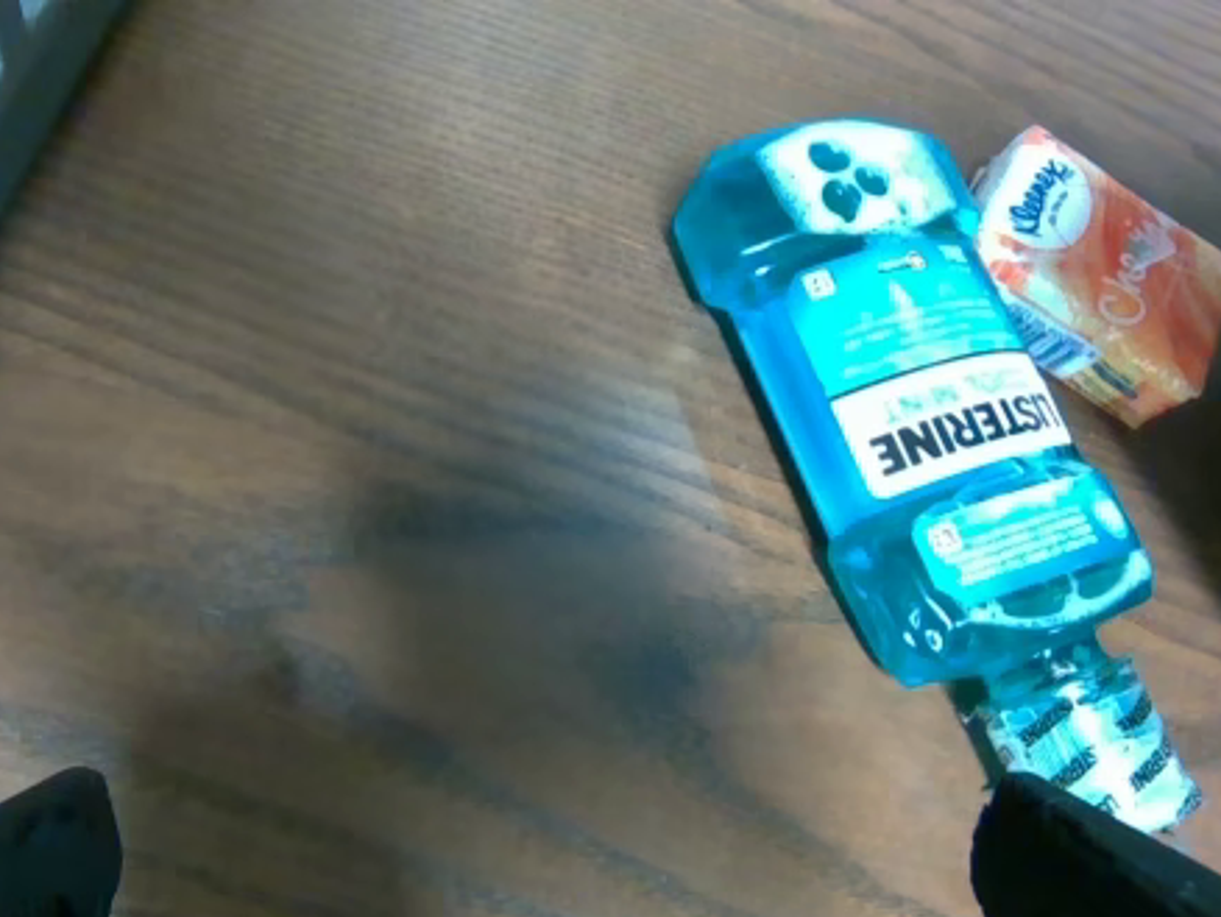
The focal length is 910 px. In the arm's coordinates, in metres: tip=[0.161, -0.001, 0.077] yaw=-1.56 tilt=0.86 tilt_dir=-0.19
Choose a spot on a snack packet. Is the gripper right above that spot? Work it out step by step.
Snack packet: pixel (1110, 277)
Where the gripper would land: (428, 843)
Offset right in the picture: about 0.168 m
Offset up in the picture: about 0.141 m
Picture right, in the arm's axes = (cos(yaw), sin(yaw)) = (cos(-1.56), sin(-1.56)) = (0.011, -1.000)
Picture up, in the arm's axes = (-sin(yaw), cos(yaw)) = (1.000, 0.011)
Move = offset right * picture right + offset up * picture up = 0.168 * (0.011, -1.000) + 0.141 * (1.000, 0.011) = (0.143, -0.166) m
Goal = tip + move = (0.161, -0.001) + (0.143, -0.166) = (0.304, -0.167) m
Distance to move = sqrt(0.143^2 + (-0.166)^2) = 0.219 m
Lined up (within 0.02 m)? 0.219 >= 0.02, so no
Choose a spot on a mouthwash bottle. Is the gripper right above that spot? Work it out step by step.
Mouthwash bottle: pixel (982, 556)
Where the gripper would land: (428, 843)
Offset right in the picture: about 0.107 m
Offset up in the picture: about 0.057 m
Picture right, in the arm's axes = (cos(yaw), sin(yaw)) = (cos(-1.56), sin(-1.56)) = (0.011, -1.000)
Picture up, in the arm's axes = (-sin(yaw), cos(yaw)) = (1.000, 0.011)
Move = offset right * picture right + offset up * picture up = 0.107 * (0.011, -1.000) + 0.057 * (1.000, 0.011) = (0.058, -0.106) m
Goal = tip + move = (0.161, -0.001) + (0.058, -0.106) = (0.219, -0.107) m
Distance to move = sqrt(0.058^2 + (-0.106)^2) = 0.121 m
Lined up (within 0.02 m)? 0.121 >= 0.02, so no
